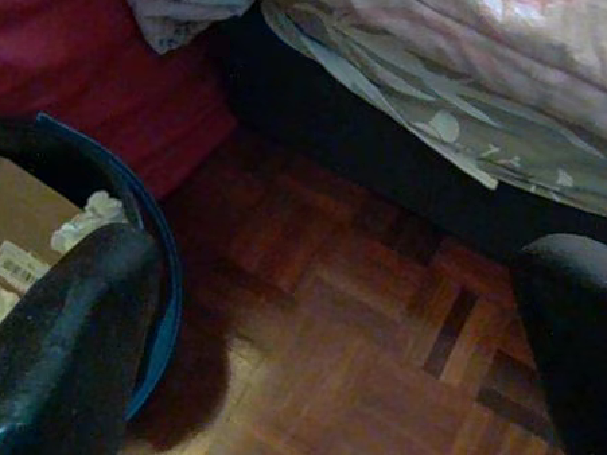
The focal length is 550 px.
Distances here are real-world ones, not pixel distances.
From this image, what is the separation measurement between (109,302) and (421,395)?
68.0 cm

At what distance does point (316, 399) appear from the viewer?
697 millimetres

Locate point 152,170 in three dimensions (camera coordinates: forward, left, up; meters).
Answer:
(0.720, 0.198, 0.076)

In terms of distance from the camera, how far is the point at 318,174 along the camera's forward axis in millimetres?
819

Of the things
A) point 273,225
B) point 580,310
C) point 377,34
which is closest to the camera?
point 580,310

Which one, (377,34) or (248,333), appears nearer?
(377,34)

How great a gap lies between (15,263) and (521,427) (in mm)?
622

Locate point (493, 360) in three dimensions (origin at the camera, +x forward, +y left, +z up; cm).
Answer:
(71.8, -24.8, -17.2)

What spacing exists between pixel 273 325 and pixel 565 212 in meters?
0.381

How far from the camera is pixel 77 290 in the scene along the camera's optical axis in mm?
74

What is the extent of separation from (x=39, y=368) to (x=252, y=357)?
673 millimetres

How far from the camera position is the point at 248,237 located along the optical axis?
2.568 feet

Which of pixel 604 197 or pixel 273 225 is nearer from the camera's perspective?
pixel 604 197

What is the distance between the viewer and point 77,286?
7.5 centimetres

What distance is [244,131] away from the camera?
33.38 inches

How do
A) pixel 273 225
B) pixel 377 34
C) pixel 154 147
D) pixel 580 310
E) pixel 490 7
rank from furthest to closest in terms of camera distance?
pixel 273 225, pixel 154 147, pixel 377 34, pixel 490 7, pixel 580 310

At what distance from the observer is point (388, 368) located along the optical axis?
28.05 inches

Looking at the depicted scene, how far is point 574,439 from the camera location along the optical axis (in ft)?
0.266

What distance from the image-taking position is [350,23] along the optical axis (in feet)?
1.635

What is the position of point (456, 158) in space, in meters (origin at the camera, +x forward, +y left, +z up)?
(0.563, -0.157, 0.072)

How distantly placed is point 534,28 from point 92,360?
1.309 feet

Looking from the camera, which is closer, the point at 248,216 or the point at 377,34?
the point at 377,34
